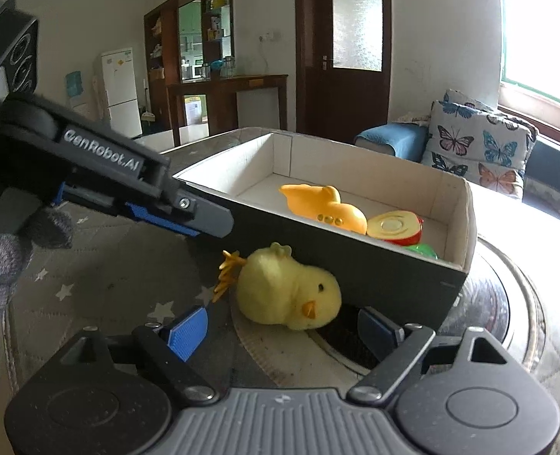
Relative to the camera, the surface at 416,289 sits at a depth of 7.2 in.
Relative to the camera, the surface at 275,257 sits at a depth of 7.7 in.
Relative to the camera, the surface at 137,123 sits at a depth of 144.6 in.
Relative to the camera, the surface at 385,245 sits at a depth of 7.2 in.
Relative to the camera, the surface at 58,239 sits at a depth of 4.2 in.
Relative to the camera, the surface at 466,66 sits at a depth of 52.4 in.
